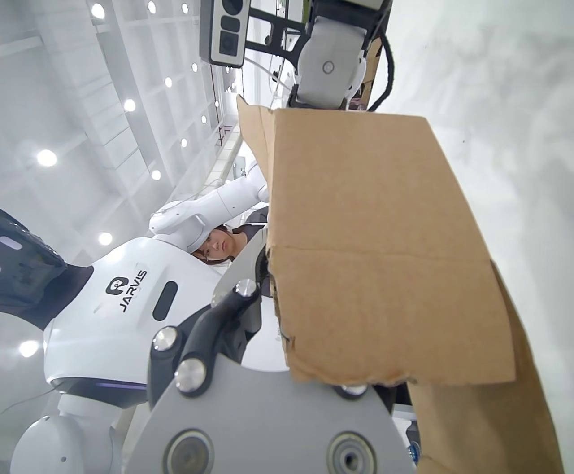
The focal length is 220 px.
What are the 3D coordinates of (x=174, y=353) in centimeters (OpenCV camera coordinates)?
(-3.3, 4.0, 6.6)

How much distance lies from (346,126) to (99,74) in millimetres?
5734

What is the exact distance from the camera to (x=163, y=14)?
450.0cm

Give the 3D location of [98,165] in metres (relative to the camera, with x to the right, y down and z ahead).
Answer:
(-3.557, -1.214, 4.079)

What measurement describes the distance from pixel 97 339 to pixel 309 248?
1.276 feet

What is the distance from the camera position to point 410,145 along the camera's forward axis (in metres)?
0.097

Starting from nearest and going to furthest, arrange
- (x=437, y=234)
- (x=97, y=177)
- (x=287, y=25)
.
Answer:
1. (x=437, y=234)
2. (x=287, y=25)
3. (x=97, y=177)

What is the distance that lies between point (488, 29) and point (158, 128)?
6110 mm

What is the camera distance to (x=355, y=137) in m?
0.098

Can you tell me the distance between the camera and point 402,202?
0.080 m

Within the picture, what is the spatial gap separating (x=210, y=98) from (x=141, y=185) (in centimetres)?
377.4

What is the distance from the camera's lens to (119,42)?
148.00 inches

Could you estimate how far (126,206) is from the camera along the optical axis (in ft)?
14.576

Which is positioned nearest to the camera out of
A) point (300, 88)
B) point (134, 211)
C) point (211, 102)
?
point (300, 88)

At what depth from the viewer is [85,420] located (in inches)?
11.06

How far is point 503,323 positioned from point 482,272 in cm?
1.7

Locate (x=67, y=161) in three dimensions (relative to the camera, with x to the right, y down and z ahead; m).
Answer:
(-3.683, -1.133, 3.519)

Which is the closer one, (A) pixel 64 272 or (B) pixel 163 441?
(B) pixel 163 441

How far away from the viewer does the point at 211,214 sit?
577 millimetres

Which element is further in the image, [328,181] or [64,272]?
[64,272]

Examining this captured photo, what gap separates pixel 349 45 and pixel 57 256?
57.0 centimetres

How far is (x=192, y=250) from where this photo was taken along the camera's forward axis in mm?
576

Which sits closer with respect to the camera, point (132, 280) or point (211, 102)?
point (132, 280)
